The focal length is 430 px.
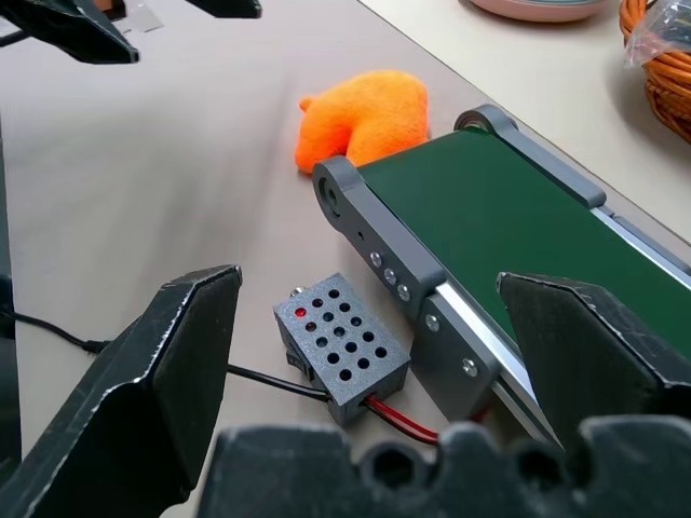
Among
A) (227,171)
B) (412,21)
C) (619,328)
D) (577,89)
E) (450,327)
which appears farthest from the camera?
(412,21)

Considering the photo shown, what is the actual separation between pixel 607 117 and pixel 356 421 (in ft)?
1.109

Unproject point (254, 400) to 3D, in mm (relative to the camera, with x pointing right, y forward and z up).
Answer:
(-42, 207, -69)

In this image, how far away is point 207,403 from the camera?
7.7 centimetres

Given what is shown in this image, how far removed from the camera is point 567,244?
0.188m

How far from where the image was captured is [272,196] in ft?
0.976

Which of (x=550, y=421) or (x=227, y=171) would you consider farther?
(x=227, y=171)

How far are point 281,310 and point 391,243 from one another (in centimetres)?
6.3

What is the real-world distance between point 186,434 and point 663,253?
0.205 m

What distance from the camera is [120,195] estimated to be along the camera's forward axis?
0.980ft

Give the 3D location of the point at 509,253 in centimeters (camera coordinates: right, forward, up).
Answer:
(7.3, 18.5, 0.2)

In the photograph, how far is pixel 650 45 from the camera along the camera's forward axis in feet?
0.987

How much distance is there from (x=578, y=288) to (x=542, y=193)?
15.2 centimetres

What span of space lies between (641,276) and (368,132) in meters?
0.180

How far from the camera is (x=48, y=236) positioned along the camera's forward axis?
0.276 metres

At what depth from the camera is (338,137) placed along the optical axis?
30.0 centimetres

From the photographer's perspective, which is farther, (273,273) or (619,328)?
(273,273)

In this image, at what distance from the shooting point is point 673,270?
0.178 m

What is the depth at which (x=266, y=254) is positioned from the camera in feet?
0.872

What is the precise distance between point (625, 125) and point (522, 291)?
1.149 ft

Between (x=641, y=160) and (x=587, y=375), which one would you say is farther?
(x=641, y=160)

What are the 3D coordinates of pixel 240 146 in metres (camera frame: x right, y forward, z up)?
(-0.078, 0.333, 0.088)

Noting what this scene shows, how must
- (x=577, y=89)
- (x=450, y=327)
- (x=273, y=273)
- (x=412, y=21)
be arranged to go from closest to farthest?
(x=450, y=327) → (x=273, y=273) → (x=577, y=89) → (x=412, y=21)
